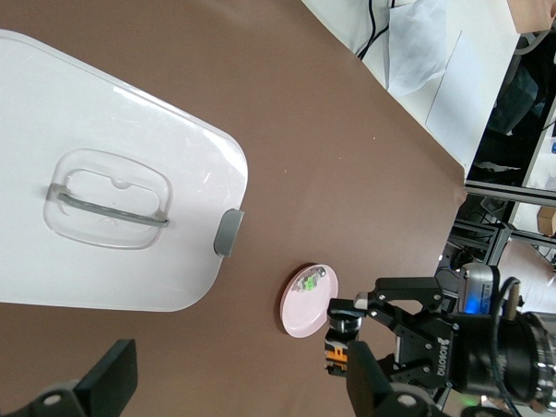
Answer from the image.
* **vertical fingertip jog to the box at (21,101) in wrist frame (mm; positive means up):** 155
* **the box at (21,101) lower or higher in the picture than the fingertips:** higher
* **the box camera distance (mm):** 304
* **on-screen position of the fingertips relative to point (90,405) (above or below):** above
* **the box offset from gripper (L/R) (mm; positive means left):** 198
